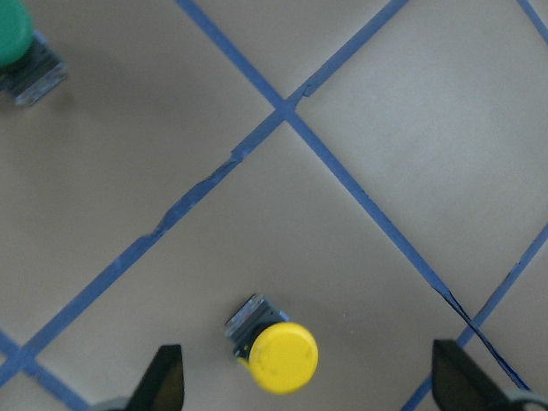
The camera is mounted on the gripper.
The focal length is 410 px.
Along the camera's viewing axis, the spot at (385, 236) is 32.0 cm out.
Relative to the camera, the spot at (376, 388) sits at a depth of 32.0 cm.
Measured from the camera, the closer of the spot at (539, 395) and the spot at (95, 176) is the spot at (95, 176).
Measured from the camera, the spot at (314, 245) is 30.4 cm away.
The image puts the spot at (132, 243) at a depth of 27.0 cm.
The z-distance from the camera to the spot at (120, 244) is 26.8 cm.
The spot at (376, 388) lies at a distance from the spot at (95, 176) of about 25.9 cm.
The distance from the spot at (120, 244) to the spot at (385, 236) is 19.5 cm.
